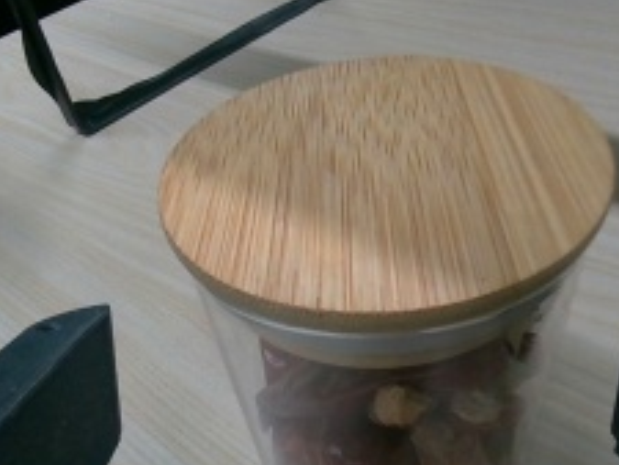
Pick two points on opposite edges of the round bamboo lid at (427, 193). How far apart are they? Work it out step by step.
True span ~ 6.3 cm
Opposite edges: (160, 193), (612, 193)
Apparent span = 612 - 160 = 452 px
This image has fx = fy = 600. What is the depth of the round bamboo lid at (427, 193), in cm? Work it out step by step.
Distance from the camera = focal length * true span / apparent span = 600 * 6.3 / 452 = 8.4 cm
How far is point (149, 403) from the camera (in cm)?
17.3
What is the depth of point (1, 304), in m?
0.212
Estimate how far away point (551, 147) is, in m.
0.086
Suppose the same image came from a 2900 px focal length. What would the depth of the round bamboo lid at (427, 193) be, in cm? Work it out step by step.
Distance from the camera = focal length * true span / apparent span = 2900 * 6.3 / 452 = 40.4 cm
